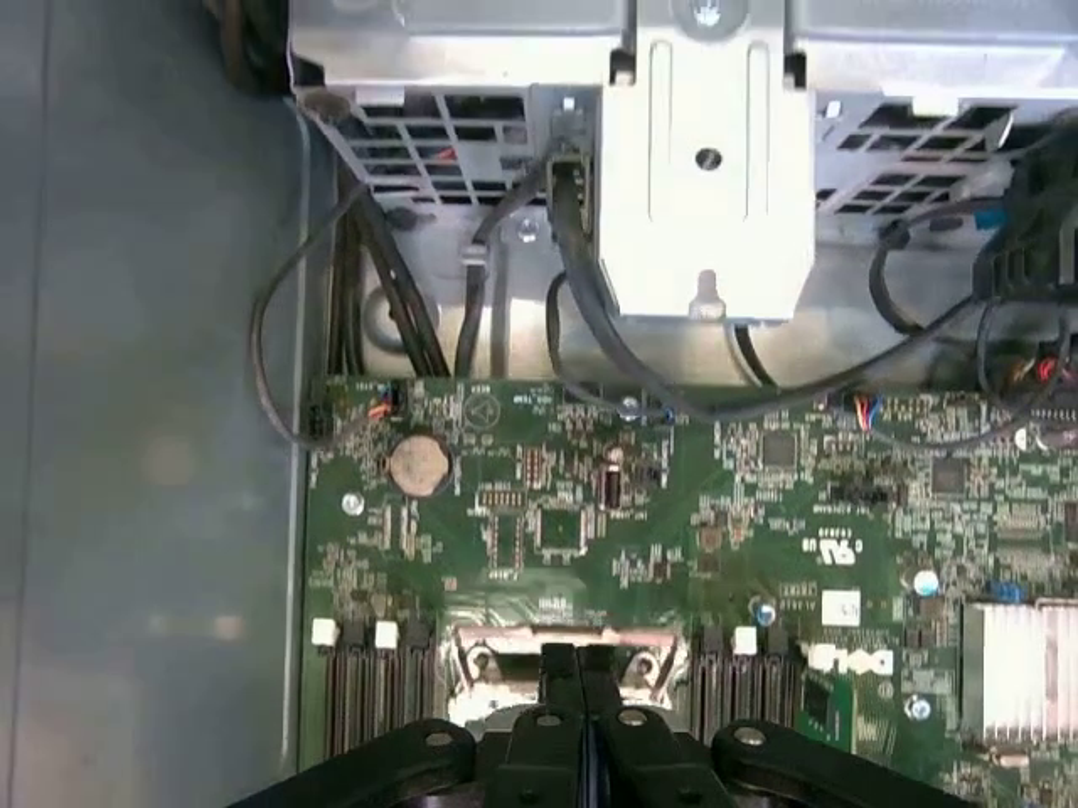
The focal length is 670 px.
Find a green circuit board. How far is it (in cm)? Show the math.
Position in the image: (480, 504)
Opposite edges: (305, 567), (971, 605)
Size in pixels = √((971 − 305)² + (605 − 567)²) = 667 px
True size ≈ 22.7 cm
Distance = focal length × true size / size in pixels = 670 × 22.7 / 667 = 22.8 cm
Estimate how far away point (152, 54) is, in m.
0.14
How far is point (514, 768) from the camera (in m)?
0.09
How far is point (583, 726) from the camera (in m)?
0.11
